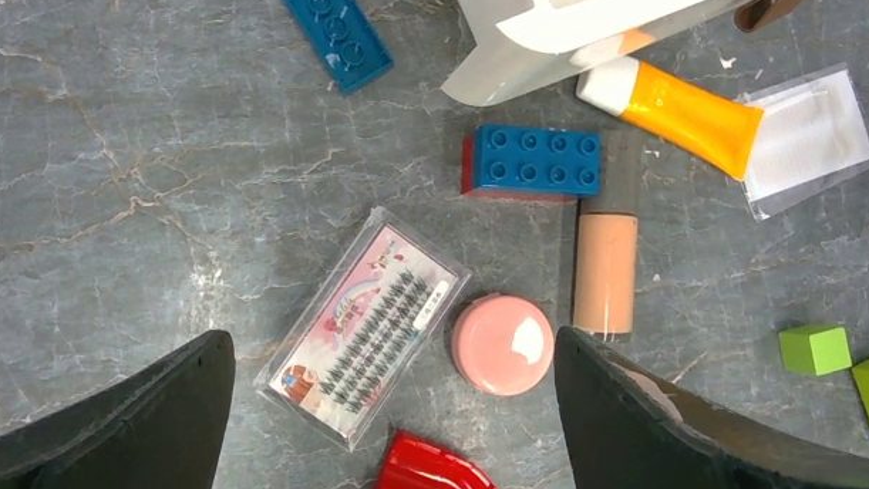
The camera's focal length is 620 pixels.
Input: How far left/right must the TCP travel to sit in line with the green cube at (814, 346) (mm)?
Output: Should be 246 mm right.
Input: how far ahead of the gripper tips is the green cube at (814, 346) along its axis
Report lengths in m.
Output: 0.109 m from the fingertips.
